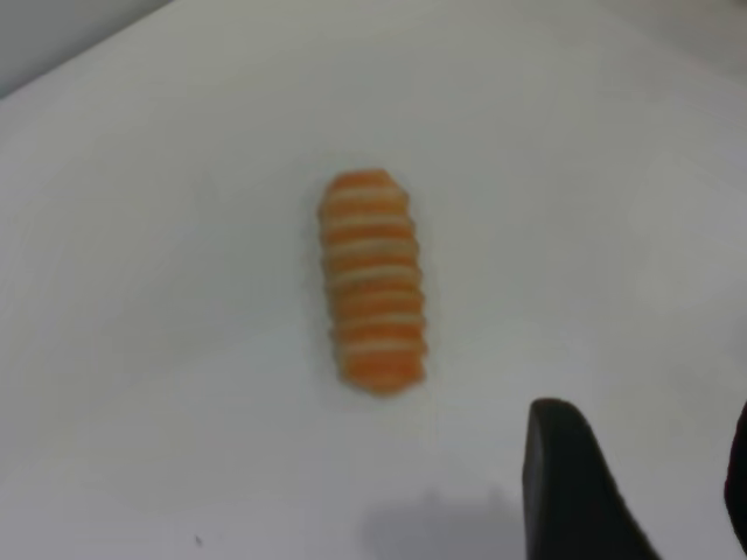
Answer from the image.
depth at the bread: 444mm
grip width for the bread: 64mm
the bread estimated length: 153mm
